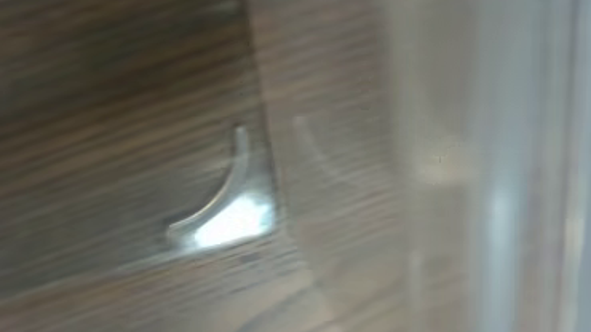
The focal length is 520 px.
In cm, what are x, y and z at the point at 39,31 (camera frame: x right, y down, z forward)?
(-5.9, -3.1, 12.4)

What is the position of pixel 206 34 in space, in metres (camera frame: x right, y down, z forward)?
(-0.022, -0.032, 0.131)

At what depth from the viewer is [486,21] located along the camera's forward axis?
141 mm

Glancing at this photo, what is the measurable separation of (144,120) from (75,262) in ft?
0.156

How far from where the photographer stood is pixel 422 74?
0.144 meters

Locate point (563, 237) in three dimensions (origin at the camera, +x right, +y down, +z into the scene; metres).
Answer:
(0.096, 0.025, 0.179)

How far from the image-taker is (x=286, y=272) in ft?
0.540

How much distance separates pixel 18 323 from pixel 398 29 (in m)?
0.138

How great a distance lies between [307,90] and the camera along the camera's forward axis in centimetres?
14.2

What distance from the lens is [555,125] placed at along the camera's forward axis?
158 millimetres

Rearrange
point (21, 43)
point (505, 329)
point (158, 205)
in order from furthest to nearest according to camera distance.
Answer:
1. point (505, 329)
2. point (158, 205)
3. point (21, 43)

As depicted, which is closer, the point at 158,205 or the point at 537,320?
the point at 158,205

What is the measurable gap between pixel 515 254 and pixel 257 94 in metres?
0.108

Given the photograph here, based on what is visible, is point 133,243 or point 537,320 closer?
point 133,243

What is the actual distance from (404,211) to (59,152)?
100 mm

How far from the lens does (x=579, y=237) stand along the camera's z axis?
0.181m

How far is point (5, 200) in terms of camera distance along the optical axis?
0.139 m

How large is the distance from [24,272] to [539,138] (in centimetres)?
15.7

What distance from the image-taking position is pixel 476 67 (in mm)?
146

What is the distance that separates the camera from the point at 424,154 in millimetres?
155

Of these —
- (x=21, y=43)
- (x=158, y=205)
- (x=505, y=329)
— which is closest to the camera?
(x=21, y=43)

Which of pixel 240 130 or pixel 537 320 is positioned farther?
pixel 537 320
